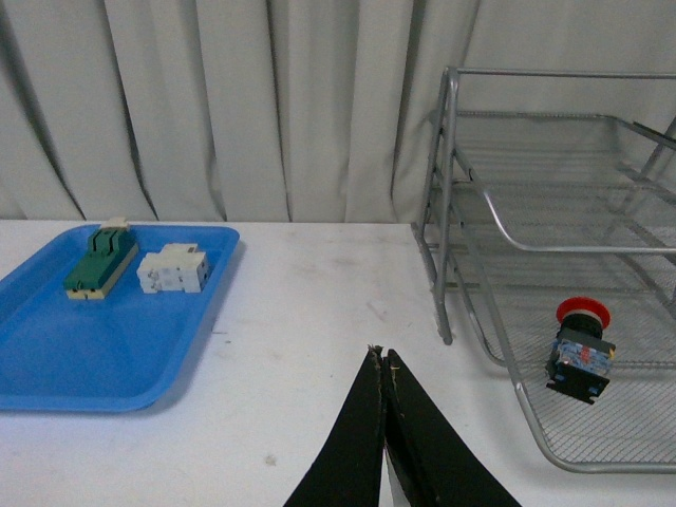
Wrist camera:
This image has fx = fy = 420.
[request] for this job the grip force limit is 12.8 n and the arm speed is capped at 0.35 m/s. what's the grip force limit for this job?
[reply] the grip force limit is 12.8 n.
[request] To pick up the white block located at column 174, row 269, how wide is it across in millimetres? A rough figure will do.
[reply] The white block located at column 174, row 269 is approximately 84 millimetres in width.
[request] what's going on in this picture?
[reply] a black gripper points over a white table with a blue tray holding a green block and a white block on the left, and a two-level wire rack with a red-topped switch on the right, in front of a pale curtain.
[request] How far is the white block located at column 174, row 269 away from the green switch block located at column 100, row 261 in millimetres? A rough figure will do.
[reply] The vector from the white block located at column 174, row 269 to the green switch block located at column 100, row 261 has a length of 110 millimetres.
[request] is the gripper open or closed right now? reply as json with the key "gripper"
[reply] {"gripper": "closed"}
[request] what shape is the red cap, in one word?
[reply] round
